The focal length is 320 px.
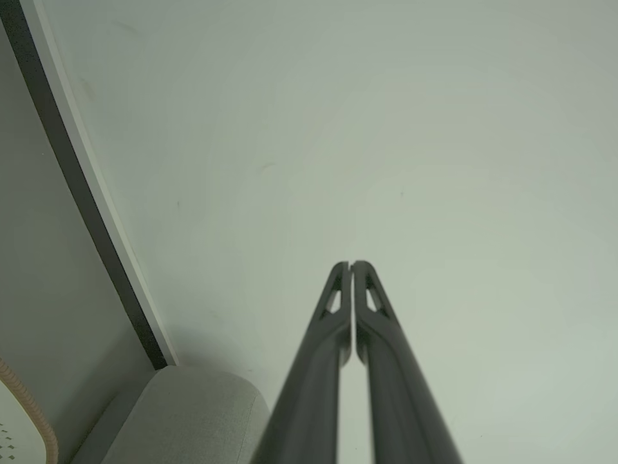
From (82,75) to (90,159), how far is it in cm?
13.5

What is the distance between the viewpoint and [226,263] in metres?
0.668

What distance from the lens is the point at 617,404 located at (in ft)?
2.452

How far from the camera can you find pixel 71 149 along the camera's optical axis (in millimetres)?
574

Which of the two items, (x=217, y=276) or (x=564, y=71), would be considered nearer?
(x=564, y=71)

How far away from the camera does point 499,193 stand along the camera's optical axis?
1.742 feet

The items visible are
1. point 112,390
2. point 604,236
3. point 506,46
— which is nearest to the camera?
point 506,46

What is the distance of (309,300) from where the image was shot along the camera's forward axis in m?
0.689

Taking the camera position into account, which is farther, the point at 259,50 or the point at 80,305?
the point at 80,305

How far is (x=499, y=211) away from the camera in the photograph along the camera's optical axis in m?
0.545

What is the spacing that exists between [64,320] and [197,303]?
236mm

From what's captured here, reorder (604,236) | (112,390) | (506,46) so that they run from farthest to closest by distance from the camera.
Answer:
(112,390) > (604,236) > (506,46)

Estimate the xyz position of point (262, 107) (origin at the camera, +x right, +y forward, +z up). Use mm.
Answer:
(-71, 512, 196)

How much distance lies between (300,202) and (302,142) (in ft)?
0.348

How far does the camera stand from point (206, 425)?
23.25 inches

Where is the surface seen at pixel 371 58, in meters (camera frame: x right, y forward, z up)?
(0.092, 0.462, 0.256)

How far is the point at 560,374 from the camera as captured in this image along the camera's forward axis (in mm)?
718

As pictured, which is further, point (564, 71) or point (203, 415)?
point (203, 415)

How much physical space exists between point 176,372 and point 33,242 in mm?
379

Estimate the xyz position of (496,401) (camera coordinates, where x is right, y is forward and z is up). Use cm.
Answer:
(52.0, 79.1, -47.5)

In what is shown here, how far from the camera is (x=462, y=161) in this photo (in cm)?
51.3

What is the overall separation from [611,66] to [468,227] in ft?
1.075

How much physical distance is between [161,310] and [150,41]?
0.544 meters
